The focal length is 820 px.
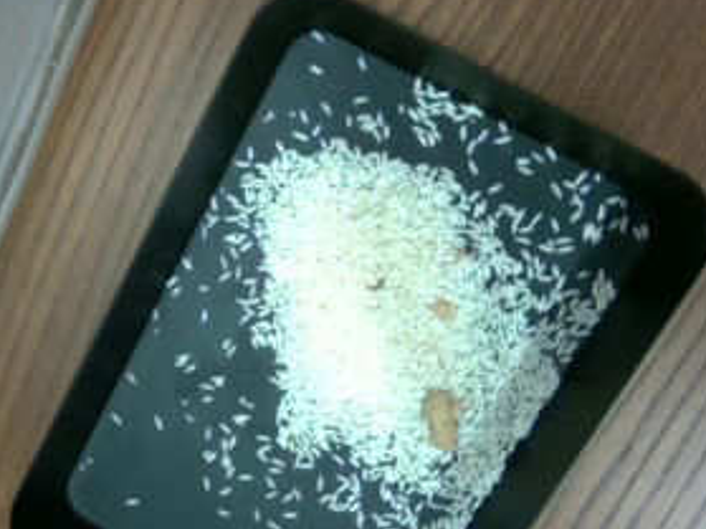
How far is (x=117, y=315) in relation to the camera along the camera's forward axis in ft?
1.19

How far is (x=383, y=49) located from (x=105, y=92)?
0.12 meters

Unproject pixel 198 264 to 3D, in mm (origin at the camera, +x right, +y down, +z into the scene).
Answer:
(-69, 0, 358)

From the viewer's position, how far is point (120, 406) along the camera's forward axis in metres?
0.37

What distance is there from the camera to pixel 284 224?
1.159 feet

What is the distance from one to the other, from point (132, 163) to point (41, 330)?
9.0cm

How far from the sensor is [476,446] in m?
0.36

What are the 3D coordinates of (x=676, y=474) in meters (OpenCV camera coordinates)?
(0.134, 0.088, 0.359)

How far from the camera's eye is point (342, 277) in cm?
35.4

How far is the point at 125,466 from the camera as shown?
0.37 m

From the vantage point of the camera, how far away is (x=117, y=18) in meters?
0.35

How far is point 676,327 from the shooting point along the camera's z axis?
0.35m

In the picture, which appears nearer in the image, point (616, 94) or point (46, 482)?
point (616, 94)

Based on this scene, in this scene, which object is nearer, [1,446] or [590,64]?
[590,64]

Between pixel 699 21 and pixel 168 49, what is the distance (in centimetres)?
21.3

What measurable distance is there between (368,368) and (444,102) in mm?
116

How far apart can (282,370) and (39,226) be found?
0.426 ft

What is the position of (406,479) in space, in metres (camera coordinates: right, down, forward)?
(0.022, 0.095, 0.363)

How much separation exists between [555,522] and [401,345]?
0.335ft

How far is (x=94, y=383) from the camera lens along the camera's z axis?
1.207 feet

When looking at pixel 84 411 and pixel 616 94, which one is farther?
pixel 84 411
